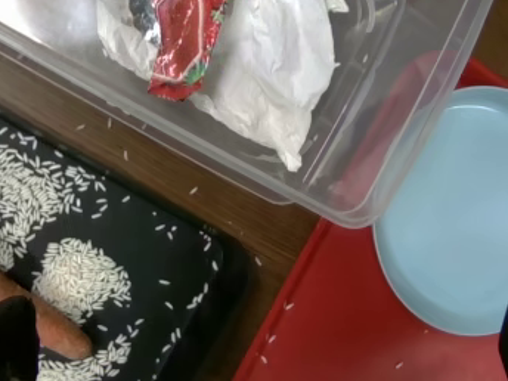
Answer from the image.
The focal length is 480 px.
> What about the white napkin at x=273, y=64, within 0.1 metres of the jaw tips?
No
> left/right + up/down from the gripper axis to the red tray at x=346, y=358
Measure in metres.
right 0.054; down 0.215
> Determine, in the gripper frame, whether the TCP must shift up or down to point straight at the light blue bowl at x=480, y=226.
down
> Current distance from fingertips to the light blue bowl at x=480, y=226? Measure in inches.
12.7
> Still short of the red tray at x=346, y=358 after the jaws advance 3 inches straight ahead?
Yes
